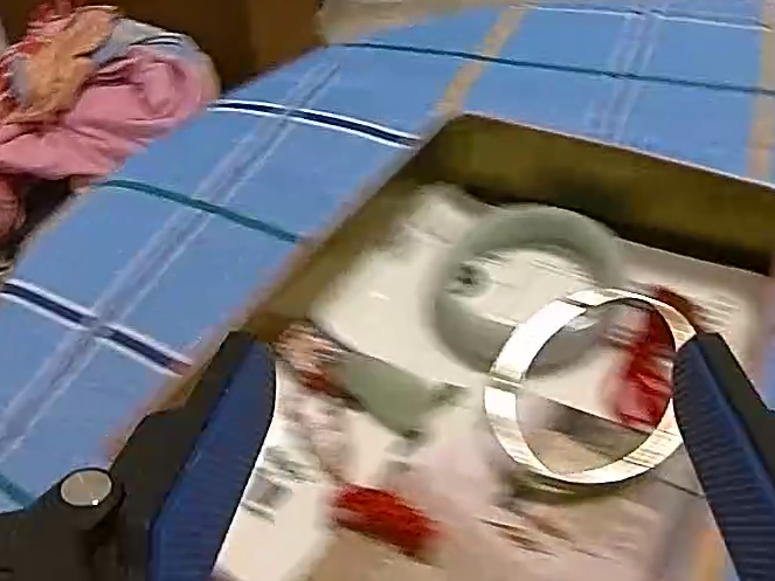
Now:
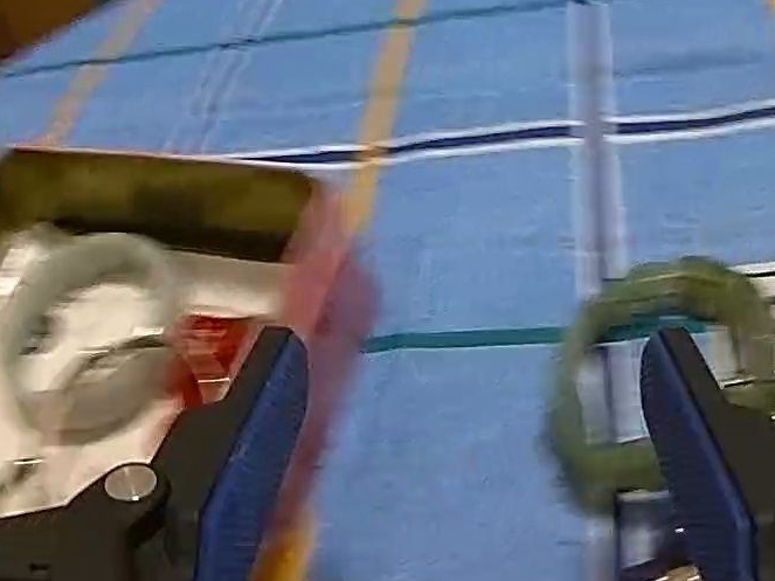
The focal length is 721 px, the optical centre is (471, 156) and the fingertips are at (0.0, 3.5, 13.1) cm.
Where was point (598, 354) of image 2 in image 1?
out of view
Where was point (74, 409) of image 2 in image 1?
[541, 351]
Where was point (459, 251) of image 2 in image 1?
out of view
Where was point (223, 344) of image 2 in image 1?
[678, 313]
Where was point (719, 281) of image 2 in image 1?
out of view
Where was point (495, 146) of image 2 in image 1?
out of view
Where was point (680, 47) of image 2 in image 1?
out of view
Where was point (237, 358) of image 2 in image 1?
[704, 329]
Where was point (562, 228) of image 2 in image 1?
out of view
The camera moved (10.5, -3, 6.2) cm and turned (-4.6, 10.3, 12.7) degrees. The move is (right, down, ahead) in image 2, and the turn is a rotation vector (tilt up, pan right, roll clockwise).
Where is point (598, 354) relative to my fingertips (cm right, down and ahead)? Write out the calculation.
Match in image 1: out of view, so can't triangulate
Depth ≈ 18.9 cm
Right of the camera ≈ 3.4 cm
Down from the camera ≈ 5.4 cm
Offset = (right, down, depth) - fingertips = (3.4, 5.4, 18.9) - (0.0, 3.5, 13.1) = (3.4, 1.9, 5.8) cm
Between the fingers? no
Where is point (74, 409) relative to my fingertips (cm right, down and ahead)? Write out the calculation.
Match in image 1: (541, 351)
Lens distortion: too large to triangulate
Depth ≈ 17.8 cm
Right of the camera ≈ -11.6 cm
Down from the camera ≈ 7.4 cm
Offset = (right, down, depth) - fingertips = (-11.6, 7.4, 17.8) - (0.0, 3.5, 13.1) = (-11.6, 3.9, 4.7) cm
Between the fingers? no
